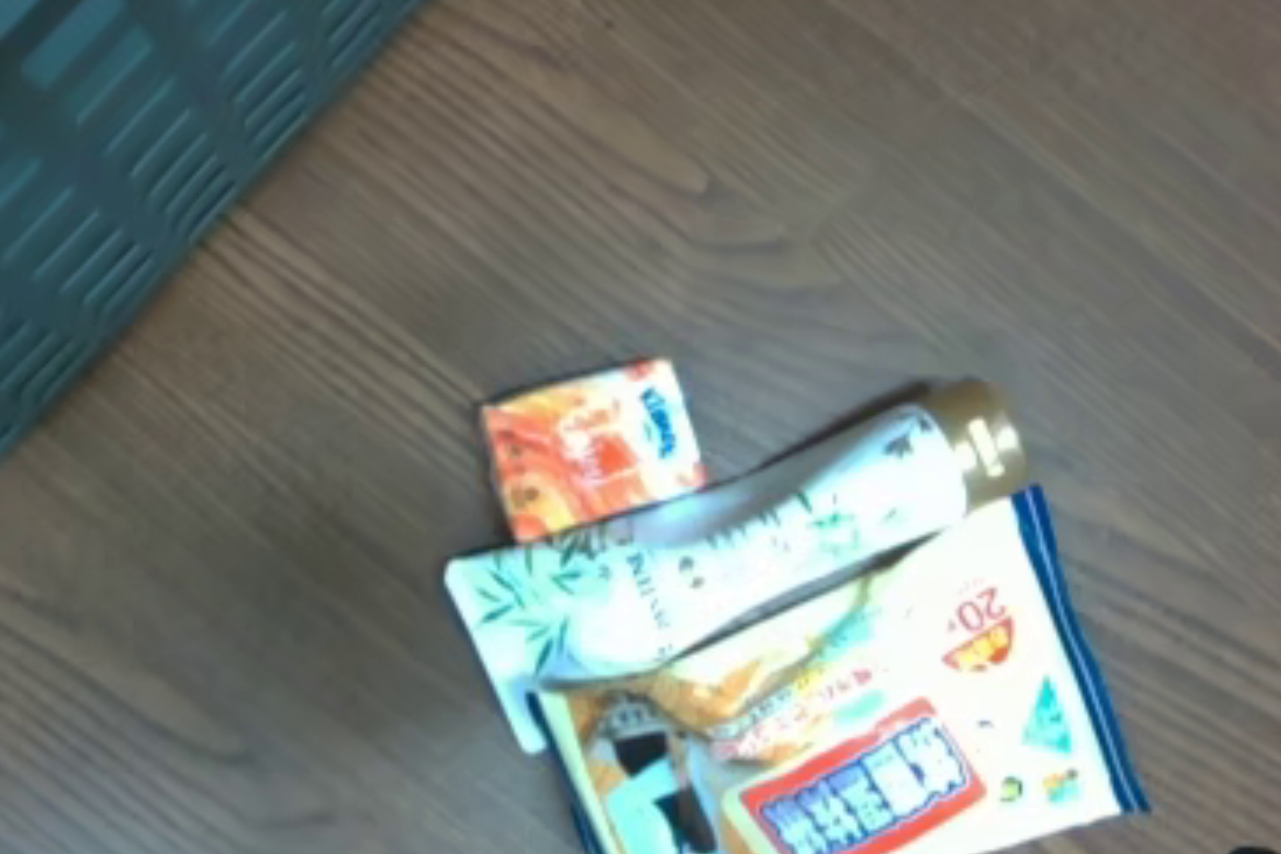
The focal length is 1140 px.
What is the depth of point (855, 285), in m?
0.46
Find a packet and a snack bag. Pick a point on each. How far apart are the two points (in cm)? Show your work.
Packet: pixel (593, 439), depth: about 41.7 cm
Snack bag: pixel (866, 740), depth: about 41.8 cm
Difference across the image: about 14.9 cm
Depth difference = 41.8 - 41.7 = 0.1 cm
Straight-line distance = sqrt(difference across the image^2 + depth difference^2) = sqrt(14.9^2 + 0.1^2) = 14.9 cm
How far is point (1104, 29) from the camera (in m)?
0.47
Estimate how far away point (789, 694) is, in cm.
42.5
